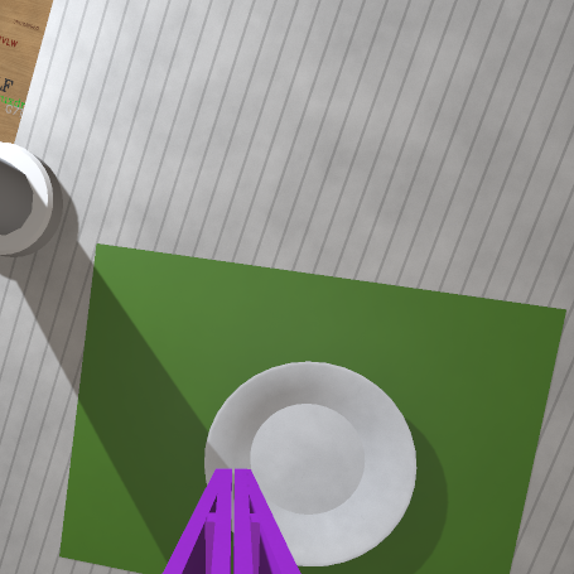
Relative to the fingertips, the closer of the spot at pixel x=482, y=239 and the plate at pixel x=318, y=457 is the plate.
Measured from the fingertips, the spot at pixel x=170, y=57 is 0.38 m away.
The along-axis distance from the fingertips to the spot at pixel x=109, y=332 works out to 0.28 m.
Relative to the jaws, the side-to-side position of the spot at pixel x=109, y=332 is 0.11 m to the left.
